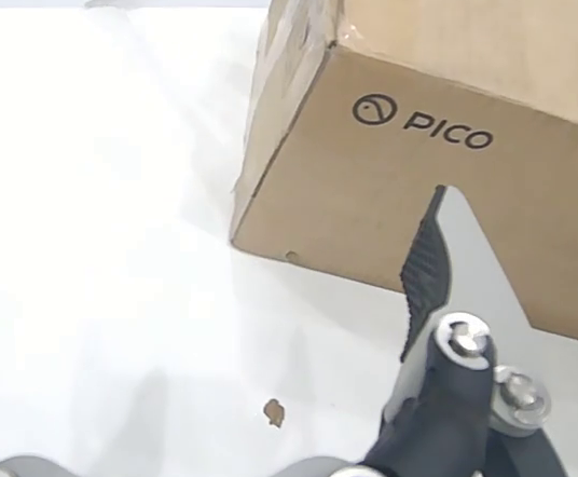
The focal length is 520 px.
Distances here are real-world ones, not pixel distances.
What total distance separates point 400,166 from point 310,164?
0.038 meters

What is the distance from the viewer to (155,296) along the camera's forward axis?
0.300m

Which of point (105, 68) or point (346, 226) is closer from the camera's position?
point (346, 226)

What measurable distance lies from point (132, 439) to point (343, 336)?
137 millimetres

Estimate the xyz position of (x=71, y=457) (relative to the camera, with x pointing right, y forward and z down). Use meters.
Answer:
(-0.102, 0.243, 0.105)

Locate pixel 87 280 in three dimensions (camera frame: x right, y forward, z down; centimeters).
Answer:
(-11.5, 28.8, 2.6)

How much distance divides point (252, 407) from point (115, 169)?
17.0 centimetres

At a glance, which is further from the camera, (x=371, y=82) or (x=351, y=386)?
(x=351, y=386)

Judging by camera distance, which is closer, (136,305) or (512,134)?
(512,134)

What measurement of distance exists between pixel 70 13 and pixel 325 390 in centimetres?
35.2

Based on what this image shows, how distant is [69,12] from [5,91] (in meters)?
0.111

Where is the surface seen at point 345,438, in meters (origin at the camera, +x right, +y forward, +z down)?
(0.028, 0.300, 0.105)

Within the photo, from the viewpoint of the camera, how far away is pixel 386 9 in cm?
18.9

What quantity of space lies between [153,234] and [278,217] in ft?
0.269

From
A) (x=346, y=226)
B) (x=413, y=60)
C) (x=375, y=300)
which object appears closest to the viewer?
(x=413, y=60)

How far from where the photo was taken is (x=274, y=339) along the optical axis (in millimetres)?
314

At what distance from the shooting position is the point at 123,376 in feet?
0.889

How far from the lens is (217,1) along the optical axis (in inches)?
60.84

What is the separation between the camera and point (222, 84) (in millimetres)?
410

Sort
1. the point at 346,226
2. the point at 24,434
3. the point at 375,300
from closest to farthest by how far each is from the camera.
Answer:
the point at 24,434 < the point at 346,226 < the point at 375,300

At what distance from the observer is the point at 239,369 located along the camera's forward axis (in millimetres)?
297

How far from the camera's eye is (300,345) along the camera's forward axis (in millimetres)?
318

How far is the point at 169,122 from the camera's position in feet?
1.216
